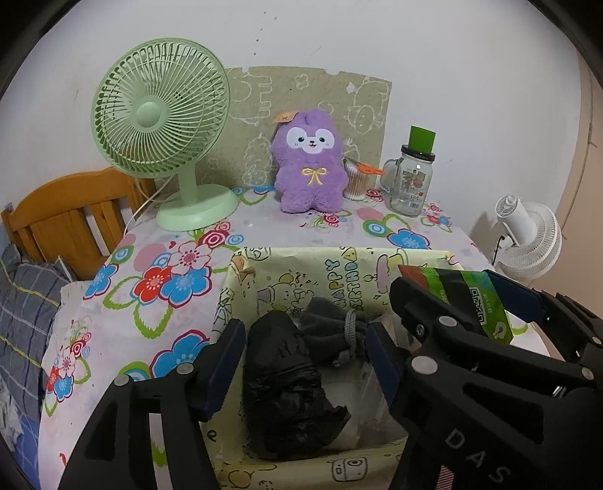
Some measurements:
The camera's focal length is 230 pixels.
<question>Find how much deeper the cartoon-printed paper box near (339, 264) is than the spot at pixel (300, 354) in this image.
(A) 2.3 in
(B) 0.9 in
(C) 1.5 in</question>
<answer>C</answer>
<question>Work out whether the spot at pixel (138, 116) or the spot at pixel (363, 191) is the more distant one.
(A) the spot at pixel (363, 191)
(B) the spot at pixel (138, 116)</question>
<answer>A</answer>
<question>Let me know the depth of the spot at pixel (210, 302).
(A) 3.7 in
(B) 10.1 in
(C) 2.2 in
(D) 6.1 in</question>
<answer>B</answer>
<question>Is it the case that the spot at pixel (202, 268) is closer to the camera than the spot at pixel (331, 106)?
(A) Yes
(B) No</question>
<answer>A</answer>
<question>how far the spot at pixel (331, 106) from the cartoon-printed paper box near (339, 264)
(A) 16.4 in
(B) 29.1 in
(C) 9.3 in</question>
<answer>A</answer>
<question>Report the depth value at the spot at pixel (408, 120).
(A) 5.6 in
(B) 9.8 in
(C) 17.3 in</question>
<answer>C</answer>
